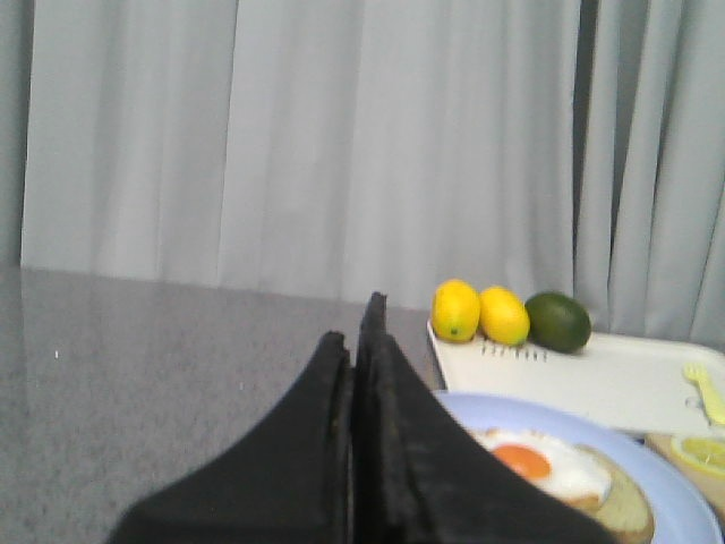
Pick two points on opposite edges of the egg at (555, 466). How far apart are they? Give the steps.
Physical size ≈ 8.8 cm
Edge pixels: (489, 431), (608, 494)
Apparent size = √((608 - 489)² + (494 - 431)²) = 135 px
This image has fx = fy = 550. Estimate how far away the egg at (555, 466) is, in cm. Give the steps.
Depth = focal length · physical size / apparent size = 550 · 8.8 / 135 = 35.9 cm
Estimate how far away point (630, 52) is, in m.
0.750
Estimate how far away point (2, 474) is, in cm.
35.1
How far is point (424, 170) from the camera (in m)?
0.787
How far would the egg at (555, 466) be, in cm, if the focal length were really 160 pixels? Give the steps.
Depth = focal length · physical size / apparent size = 160 · 8.8 / 135 = 10.4 cm
